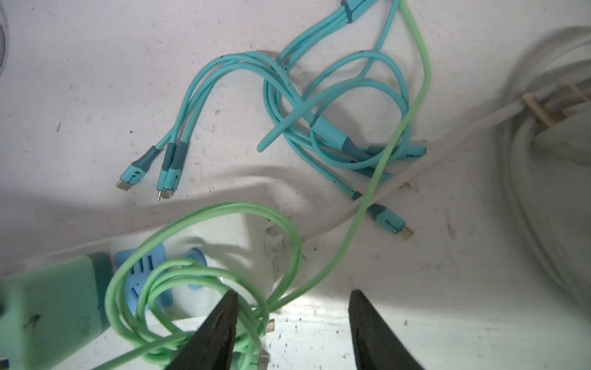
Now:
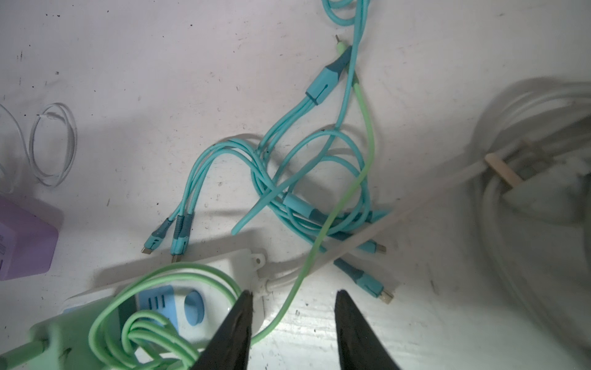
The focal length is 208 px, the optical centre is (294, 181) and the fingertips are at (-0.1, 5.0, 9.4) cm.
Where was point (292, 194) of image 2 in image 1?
[324, 117]
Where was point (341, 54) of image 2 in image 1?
out of view
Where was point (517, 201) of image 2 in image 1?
[550, 141]
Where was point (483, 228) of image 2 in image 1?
[510, 171]
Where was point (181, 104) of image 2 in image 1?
[168, 9]
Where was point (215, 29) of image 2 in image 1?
out of view
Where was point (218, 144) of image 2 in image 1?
[226, 57]
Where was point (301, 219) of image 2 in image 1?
[326, 151]
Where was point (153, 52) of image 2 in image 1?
out of view
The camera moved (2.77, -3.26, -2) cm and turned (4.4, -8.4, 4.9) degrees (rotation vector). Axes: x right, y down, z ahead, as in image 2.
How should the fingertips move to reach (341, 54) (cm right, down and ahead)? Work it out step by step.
Match in image 1: out of view, so can't triangulate
Depth by eye ≈ 15.6 cm
Right of the camera ≈ 3.5 cm
Down from the camera ≈ -8.9 cm
From the fingertips = (right, down, depth) − fingertips = (3.5, -8.9, 15.6) − (-0.1, 5.0, 9.4) = (3.6, -13.9, 6.2) cm
Between the fingers? no
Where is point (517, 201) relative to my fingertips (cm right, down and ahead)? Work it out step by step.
Match in image 1: (550, 141)
Lens distortion: small
Corrected for the turn = (550, 141) rotated by (-4.4, 8.4, -4.9) degrees = (633, 123)
Shift in x = 633 − 517 = 116 px
Pixels from centre = 633 − 294 = 339 px
Depth = (focal length × move right − pixels from centre × move ahead) / shift = (208 × 2.77 − 339 × (-2)) / 116 = (576.16 − (-678)) / 116 = 1254.16 / 116 = 10.8 cm
Right of the camera = (x − centre x) × depth / focal length = (517 − 294) × 10.8 / 208 = 11.6 cm
Down from the camera = (y − centre y) × depth / focal length = (201 − 181) × 10.8 / 208 = 1.0 cm
From the fingertips = (right, down, depth) − fingertips = (11.6, 1.0, 10.8) − (-0.1, 5.0, 9.4) = (11.7, -4.0, 1.4) cm
Between the fingers? no
